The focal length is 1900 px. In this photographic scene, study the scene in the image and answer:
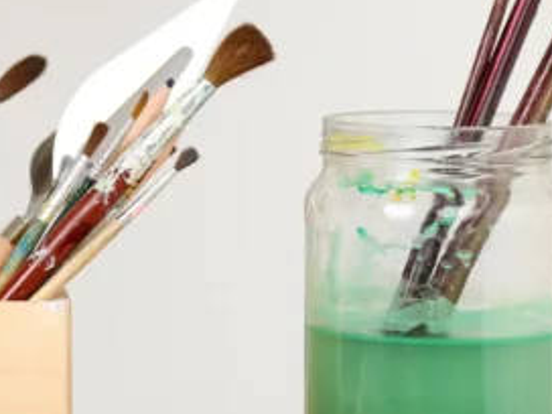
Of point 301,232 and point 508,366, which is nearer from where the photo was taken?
point 508,366

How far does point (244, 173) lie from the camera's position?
6.06 feet

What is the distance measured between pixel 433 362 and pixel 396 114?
13cm

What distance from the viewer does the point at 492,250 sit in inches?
32.8

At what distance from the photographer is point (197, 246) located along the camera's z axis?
1.87 m

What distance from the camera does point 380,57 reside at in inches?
71.1

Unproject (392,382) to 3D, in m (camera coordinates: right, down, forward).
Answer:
(0.05, 0.08, 0.83)

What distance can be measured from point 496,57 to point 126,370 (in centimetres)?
112

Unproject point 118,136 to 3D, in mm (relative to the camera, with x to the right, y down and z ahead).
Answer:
(-74, -33, 889)

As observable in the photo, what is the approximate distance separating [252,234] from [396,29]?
0.24 m

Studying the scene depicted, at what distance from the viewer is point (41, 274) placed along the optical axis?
0.87 meters

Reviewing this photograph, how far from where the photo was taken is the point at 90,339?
191cm

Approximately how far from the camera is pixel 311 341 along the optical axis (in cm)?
87

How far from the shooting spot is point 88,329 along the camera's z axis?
1912 mm

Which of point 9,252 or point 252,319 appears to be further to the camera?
point 252,319

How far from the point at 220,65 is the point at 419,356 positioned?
0.16m

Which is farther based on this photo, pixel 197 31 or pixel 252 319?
pixel 252 319

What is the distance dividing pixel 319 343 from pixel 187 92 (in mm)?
129

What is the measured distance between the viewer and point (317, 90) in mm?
1819

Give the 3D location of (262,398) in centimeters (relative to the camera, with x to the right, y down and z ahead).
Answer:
(-1, 19, 187)

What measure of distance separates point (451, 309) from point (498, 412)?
0.05 m
